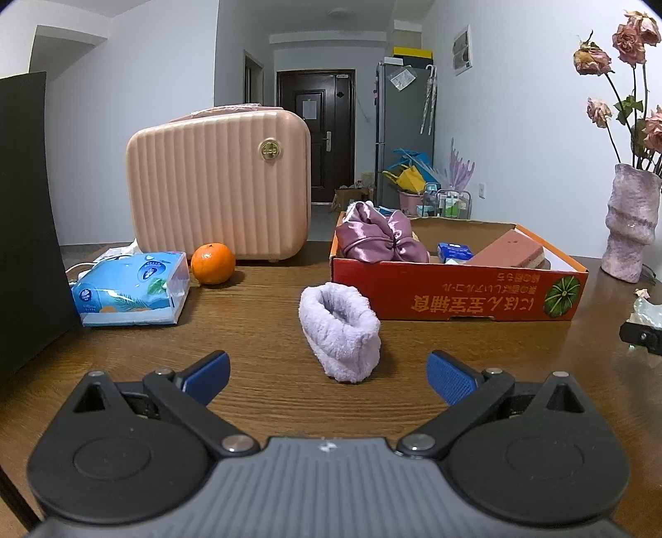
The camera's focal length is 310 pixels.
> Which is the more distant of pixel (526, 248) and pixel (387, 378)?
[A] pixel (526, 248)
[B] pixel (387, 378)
A
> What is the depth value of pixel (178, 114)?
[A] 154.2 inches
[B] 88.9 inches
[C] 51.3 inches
B
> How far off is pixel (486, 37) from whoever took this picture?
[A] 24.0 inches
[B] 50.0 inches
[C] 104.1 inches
B
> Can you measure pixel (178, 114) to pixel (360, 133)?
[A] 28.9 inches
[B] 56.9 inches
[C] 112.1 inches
C
